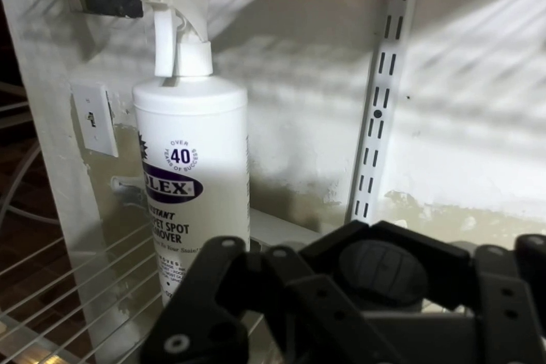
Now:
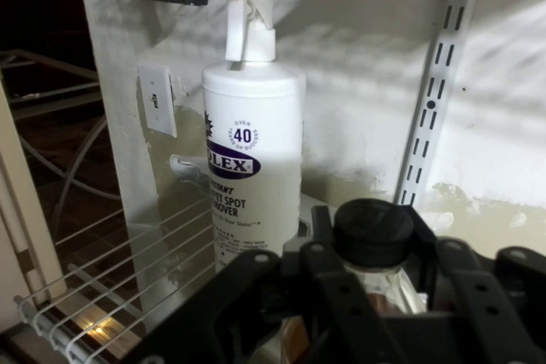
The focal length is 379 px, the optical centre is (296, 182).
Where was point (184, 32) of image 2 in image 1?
[120, 45]
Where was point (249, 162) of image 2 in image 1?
[189, 184]
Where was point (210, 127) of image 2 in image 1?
[144, 149]
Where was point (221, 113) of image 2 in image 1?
[155, 133]
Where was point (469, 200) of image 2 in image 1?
[421, 206]
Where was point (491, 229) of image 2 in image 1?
[444, 234]
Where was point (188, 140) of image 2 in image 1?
[131, 160]
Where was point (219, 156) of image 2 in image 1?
[156, 180]
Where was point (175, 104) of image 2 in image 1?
[114, 122]
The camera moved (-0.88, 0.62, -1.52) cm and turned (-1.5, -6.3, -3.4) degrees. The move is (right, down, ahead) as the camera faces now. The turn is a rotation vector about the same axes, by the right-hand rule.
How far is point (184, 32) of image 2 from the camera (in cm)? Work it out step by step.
In image 1: (120, 45)
Lens distortion: small
Without the rotation = (120, 45) rotated by (1.5, 6.3, 3.4) degrees = (175, 31)
Disparity in x = 175 − 184 = -9 px, too small to triangulate
Depth ≈ 53.7 cm
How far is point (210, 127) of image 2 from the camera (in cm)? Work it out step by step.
In image 1: (144, 149)
Lens distortion: small
Without the rotation = (144, 149) rotated by (1.5, 6.3, 3.4) degrees = (193, 133)
Disparity in x = 193 − 210 = -17 px
Pixels from centre = 193 − 296 = -103 px
Depth = (focal length × move right − pixels from centre × move ahead) / disparity = (379 × (-0.88) − (-103) × (-1.52)) / (-17) = (-333.52 − 156.56) / (-17) = -490.08 / (-17) = 28.8 cm
